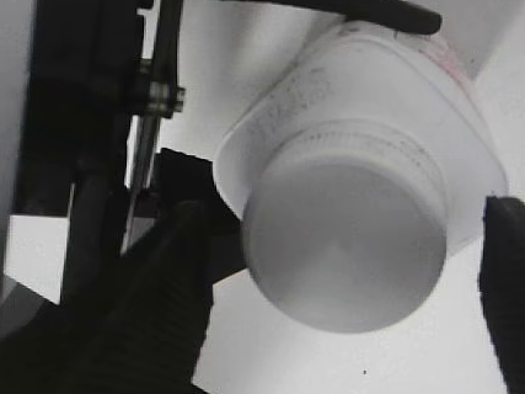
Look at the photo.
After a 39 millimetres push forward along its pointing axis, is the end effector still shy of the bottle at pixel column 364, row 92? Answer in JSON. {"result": false}
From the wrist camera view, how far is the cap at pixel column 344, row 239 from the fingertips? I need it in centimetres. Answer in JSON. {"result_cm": 0.5}
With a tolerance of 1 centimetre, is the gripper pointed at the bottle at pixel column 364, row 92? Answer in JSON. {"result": false}
